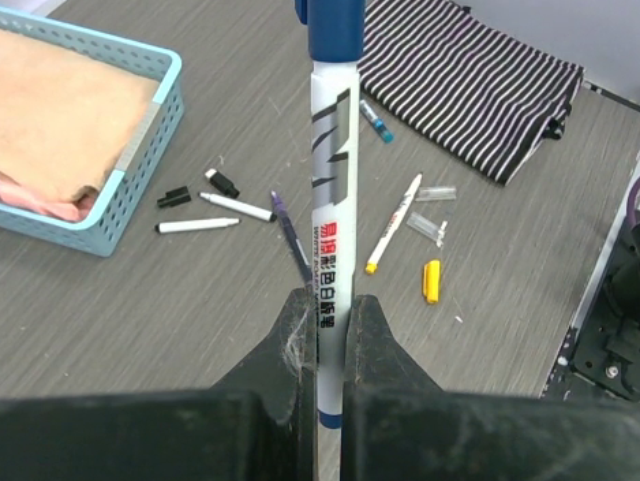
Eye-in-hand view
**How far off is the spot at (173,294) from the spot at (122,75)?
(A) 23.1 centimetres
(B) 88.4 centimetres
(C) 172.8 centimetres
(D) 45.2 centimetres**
A

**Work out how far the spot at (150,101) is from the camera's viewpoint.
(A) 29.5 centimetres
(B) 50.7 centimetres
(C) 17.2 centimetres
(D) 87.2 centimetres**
B

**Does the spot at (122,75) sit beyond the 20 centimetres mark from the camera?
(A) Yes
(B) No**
A

